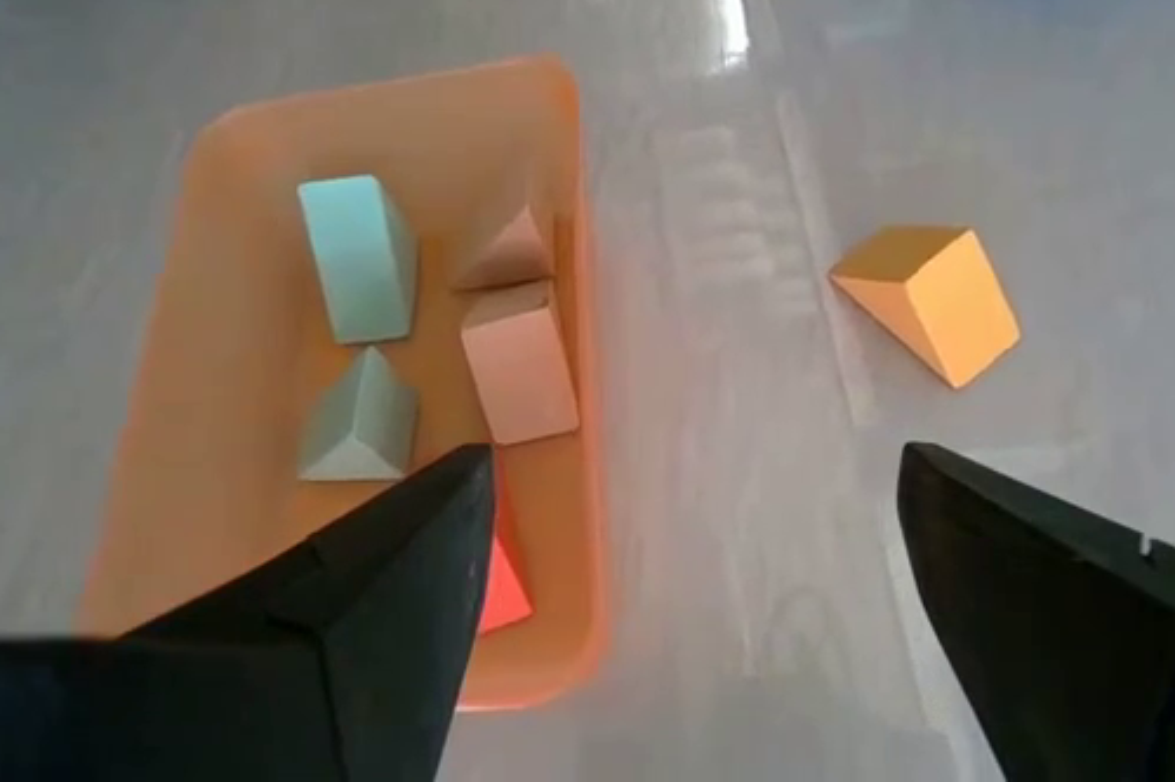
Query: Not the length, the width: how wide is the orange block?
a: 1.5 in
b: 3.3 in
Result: a
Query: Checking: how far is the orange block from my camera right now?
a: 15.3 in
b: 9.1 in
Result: b
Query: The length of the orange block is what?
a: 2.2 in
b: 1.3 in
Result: a
